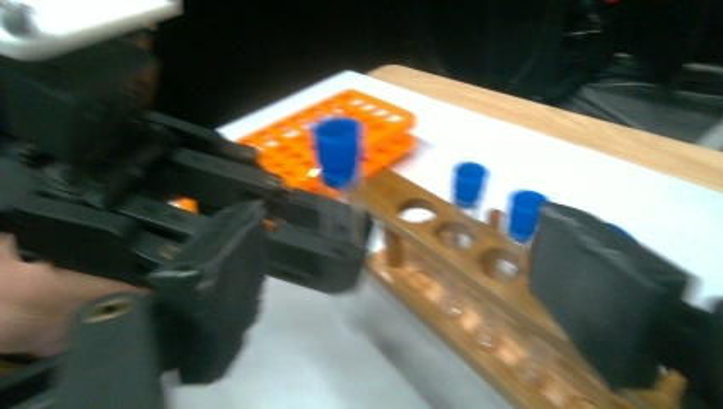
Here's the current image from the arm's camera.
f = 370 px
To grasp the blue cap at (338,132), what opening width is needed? 1.3 cm
